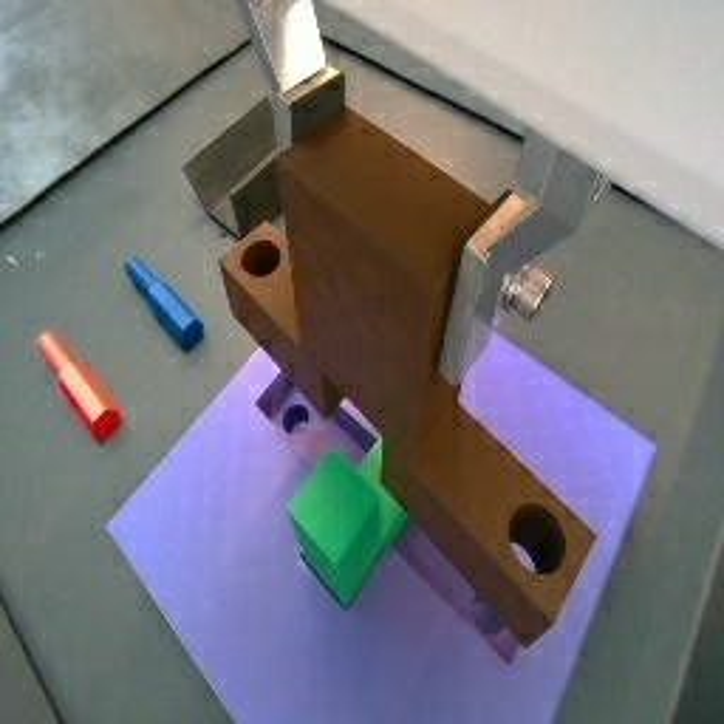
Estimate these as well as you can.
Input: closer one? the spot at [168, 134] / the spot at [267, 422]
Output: the spot at [267, 422]
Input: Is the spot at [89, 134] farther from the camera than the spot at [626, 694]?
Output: yes
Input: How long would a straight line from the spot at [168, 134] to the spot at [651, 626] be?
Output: 58.2 cm
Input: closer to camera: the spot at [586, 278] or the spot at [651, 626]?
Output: the spot at [651, 626]
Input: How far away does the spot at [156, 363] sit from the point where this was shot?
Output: 37.5 cm
